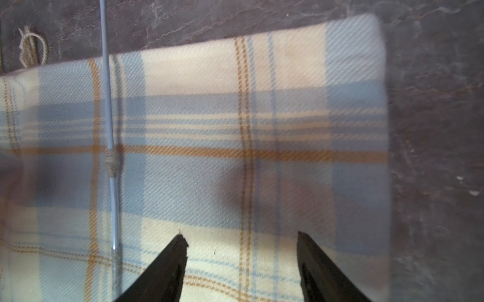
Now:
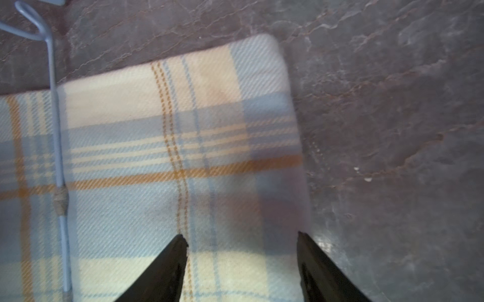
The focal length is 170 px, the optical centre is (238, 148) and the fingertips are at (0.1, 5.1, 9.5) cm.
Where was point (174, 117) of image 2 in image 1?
[250, 96]
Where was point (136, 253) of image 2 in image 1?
[198, 221]
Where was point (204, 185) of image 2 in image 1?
[271, 168]
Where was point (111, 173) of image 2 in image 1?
[181, 142]
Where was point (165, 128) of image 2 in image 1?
[241, 106]
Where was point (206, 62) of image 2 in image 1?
[294, 41]
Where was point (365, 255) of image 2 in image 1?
[456, 277]
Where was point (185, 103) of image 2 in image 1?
[263, 83]
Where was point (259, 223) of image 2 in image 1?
[332, 216]
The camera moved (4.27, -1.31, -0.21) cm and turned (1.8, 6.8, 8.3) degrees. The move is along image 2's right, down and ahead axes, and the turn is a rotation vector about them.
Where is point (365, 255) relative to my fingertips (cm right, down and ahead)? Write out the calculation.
Same point in image 1: (456, 277)
Lens distortion: small
With the camera's turn undone = (456, 277) rotated by (-1.8, -6.8, -8.3) degrees = (427, 240)
Shift in x = 427 - 365 = 62 px
Pixels from centre = 427 - 238 = 189 px
Depth = (focal length * move right - pixels from centre * move ahead) / shift = (170 * 4.27 - 189 * (-0.21)) / 62 = (725.9 - (-39.69)) / 62 = 765.59 / 62 = 12.3 cm
Right of the camera ≈ 9.2 cm
Down from the camera ≈ 7.2 cm
Offset = (right, down, depth) - fingertips = (9.2, 7.2, 12.3) - (0.1, 5.1, 9.5) = (9.1, 2.1, 2.8) cm
Between the fingers? no
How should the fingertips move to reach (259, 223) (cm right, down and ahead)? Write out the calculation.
Same point in image 1: (332, 216)
Lens distortion: small
With the camera's turn undone = (332, 216) rotated by (-1.8, -6.8, -8.3) degrees = (317, 206)
Shift in x = 317 - 259 = 58 px
Pixels from centre = 317 - 238 = 79 px
Depth = (focal length * move right - pixels from centre * move ahead) / shift = (170 * 4.27 - 79 * (-0.21)) / 58 = (725.9 - (-16.59)) / 58 = 742.49 / 58 = 12.8 cm
Right of the camera ≈ 1.5 cm
Down from the camera ≈ 5.3 cm
Offset = (right, down, depth) - fingertips = (1.5, 5.3, 12.8) - (0.1, 5.1, 9.5) = (1.4, 0.2, 3.3) cm
Between the fingers? no
